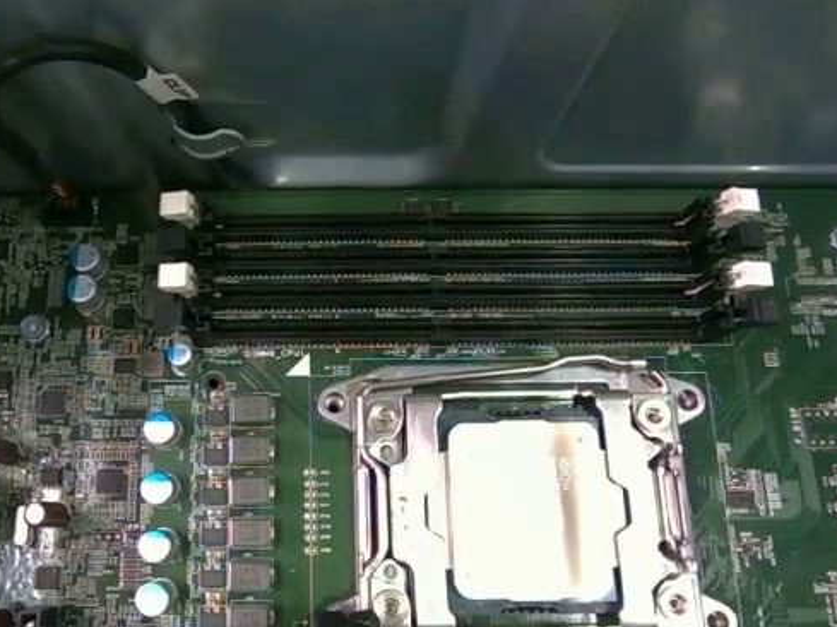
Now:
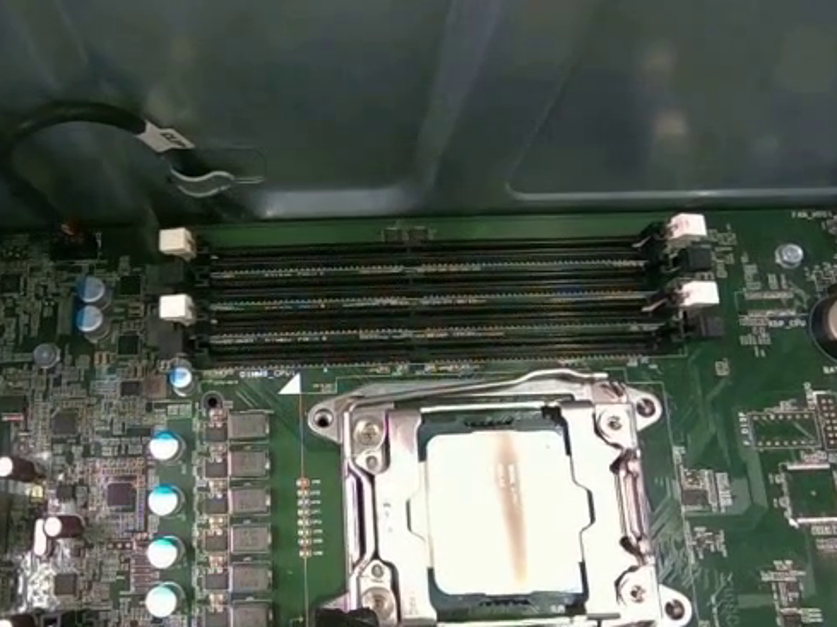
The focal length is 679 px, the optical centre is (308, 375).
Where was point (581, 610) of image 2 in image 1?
[614, 620]
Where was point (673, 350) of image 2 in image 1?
[719, 337]
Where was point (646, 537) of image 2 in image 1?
[687, 541]
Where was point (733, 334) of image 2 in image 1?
[785, 323]
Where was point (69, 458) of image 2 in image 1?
[56, 440]
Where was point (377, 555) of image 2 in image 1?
[390, 555]
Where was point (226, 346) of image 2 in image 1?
[230, 322]
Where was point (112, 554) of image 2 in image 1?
[99, 546]
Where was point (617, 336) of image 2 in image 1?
[657, 321]
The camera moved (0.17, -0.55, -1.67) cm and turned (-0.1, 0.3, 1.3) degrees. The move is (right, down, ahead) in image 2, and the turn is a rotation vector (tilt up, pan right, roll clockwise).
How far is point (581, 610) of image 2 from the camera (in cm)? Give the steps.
Match in image 1: (614, 620)
Lens distortion: small
With the camera's turn undone = (614, 620) rotated by (0.1, -0.3, -1.3) degrees = (615, 611)
Parallax in x = 615 - 581 = 34 px
Pixels from centre = 615 - 308 = 307 px
Depth = (focal length · move right - pixels from centre · move ahead) / parallax = (679 · 0.17 - 307 · (-1.67)) / 34 = (115.43 - (-512.69)) / 34 = 628.12 / 34 = 18.5 cm
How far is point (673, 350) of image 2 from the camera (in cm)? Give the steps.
Match in image 1: (719, 337)
Lens distortion: small
With the camera's turn undone = (719, 337) rotated by (0.1, -0.3, -1.3) degrees = (713, 327)
Parallax in x = 713 - 673 = 40 px
Pixels from centre = 713 - 308 = 405 px
Depth = (focal length · move right - pixels from centre · move ahead) / parallax = (679 · 0.17 - 405 · (-1.67)) / 40 = (115.43 - (-676.35)) / 40 = 791.78 / 40 = 19.8 cm
